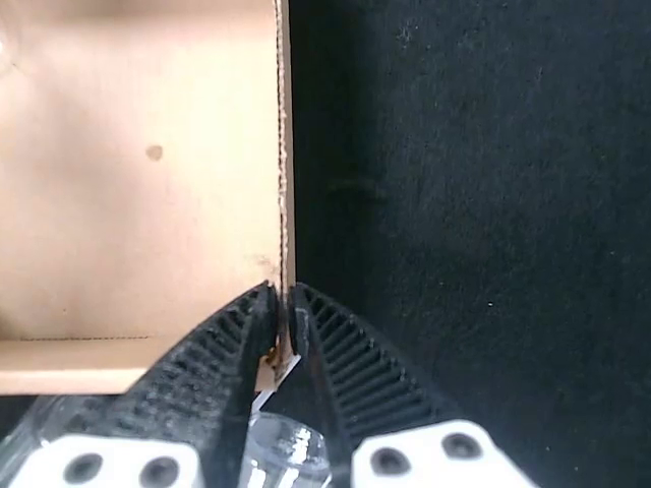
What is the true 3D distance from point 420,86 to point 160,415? Around 134 millimetres.
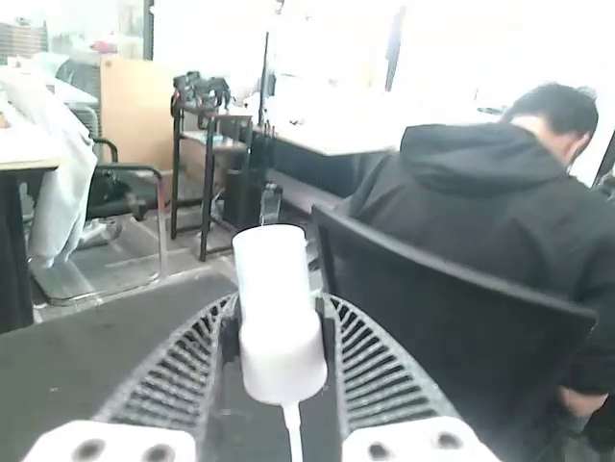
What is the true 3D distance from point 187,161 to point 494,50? Around 1779 millimetres.
